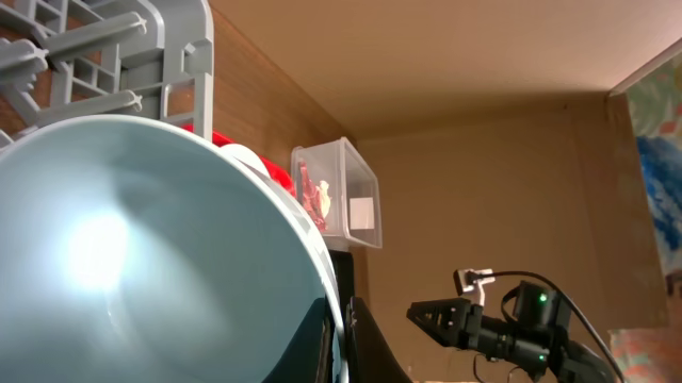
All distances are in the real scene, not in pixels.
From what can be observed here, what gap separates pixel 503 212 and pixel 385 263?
391 millimetres

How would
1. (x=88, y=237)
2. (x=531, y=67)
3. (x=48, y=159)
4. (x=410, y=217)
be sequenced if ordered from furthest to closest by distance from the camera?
1. (x=410, y=217)
2. (x=531, y=67)
3. (x=88, y=237)
4. (x=48, y=159)

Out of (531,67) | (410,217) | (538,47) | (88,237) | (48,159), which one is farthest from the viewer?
(410,217)

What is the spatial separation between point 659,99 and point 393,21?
2.41m

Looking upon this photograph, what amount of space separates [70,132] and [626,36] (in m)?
0.84

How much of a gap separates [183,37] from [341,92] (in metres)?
0.52

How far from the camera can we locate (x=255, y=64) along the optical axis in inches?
21.40

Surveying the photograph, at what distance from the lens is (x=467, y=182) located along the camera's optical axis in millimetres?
1040

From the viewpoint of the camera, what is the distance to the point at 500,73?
731 millimetres

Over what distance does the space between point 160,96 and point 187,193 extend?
0.20 meters

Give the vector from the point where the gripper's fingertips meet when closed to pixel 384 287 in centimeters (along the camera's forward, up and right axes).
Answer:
(102.4, -27.5, 13.8)

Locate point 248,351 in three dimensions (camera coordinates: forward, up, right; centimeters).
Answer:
(12.3, -5.7, -3.3)

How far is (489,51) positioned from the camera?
24.93 inches

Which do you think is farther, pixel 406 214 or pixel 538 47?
pixel 406 214

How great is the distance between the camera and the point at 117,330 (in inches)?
4.67

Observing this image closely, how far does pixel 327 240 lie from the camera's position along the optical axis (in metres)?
0.64

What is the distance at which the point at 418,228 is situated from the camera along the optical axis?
3.571ft

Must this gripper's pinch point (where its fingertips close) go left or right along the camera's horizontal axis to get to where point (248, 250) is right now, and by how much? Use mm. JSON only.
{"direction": "left", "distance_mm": 30}

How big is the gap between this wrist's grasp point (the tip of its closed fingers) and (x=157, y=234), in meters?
0.07

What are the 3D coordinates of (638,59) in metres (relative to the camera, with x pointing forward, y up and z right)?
(0.714, 0.279, 0.620)

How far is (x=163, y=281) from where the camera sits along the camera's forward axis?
0.12m

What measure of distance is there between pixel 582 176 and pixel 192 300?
3.512ft

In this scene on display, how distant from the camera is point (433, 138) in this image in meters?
1.08

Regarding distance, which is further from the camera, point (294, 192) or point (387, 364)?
point (294, 192)

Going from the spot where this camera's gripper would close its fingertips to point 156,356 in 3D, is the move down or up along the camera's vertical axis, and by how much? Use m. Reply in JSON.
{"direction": "down", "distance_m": 0.025}

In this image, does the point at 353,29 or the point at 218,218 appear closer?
the point at 218,218

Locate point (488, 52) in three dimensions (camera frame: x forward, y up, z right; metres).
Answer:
(0.638, 0.260, 0.272)
